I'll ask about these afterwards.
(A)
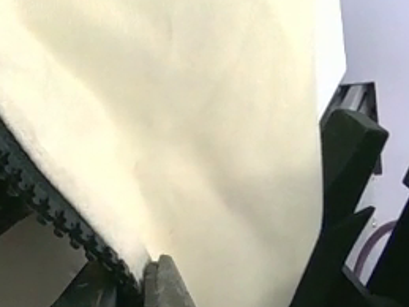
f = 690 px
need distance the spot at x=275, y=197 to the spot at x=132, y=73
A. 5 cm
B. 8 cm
A.
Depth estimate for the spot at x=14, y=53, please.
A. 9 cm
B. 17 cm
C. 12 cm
C.
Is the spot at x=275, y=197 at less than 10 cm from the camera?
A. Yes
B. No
B.
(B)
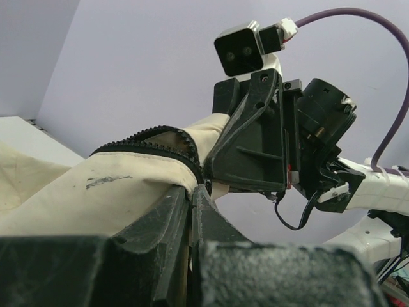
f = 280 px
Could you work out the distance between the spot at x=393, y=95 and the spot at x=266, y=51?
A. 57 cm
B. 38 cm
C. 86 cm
A.
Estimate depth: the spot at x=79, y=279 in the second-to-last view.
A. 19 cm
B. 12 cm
B.
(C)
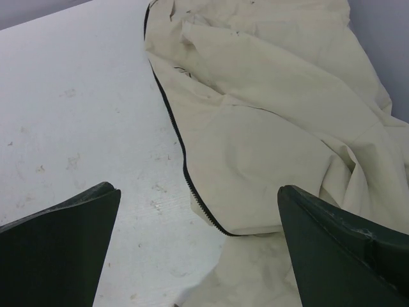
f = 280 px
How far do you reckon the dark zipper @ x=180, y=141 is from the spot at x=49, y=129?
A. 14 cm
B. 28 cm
B.
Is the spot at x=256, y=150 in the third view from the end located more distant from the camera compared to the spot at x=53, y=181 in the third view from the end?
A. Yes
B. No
A.
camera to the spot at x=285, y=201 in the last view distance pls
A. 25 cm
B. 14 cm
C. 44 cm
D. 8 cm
B.
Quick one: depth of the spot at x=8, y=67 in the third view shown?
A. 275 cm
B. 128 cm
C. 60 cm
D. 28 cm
C.
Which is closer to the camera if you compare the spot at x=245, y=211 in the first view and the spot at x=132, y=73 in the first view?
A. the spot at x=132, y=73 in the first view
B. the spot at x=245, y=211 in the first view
A.
